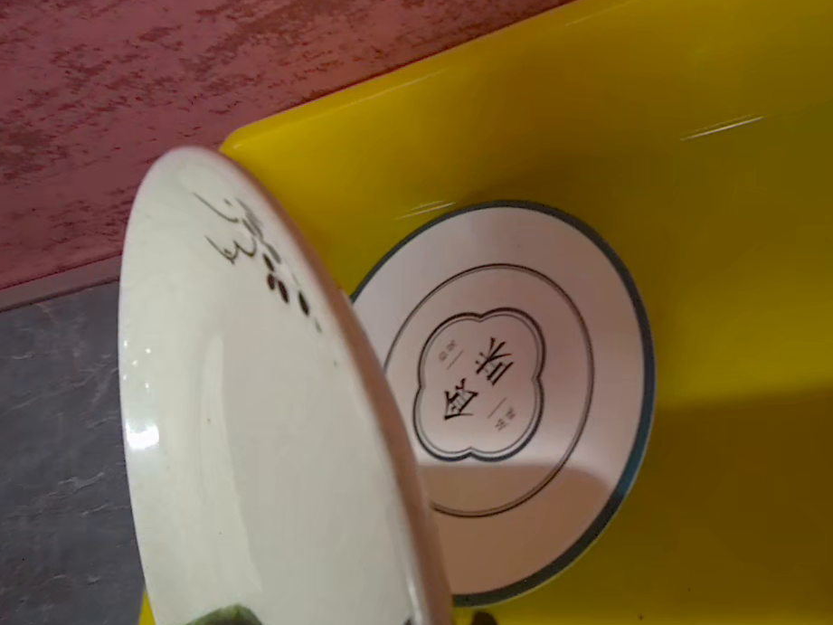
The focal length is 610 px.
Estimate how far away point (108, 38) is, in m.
0.323
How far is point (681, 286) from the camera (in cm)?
29.6
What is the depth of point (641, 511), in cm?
26.8
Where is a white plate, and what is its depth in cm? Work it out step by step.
Position in the image: (499, 307)
Edge pixels: (465, 208), (582, 551)
Apparent size = √((582 - 465)² + (551 - 208)²) = 362 px
Physical size ≈ 16.7 cm
Depth = focal length · physical size / apparent size = 610 · 16.7 / 362 = 28.1 cm
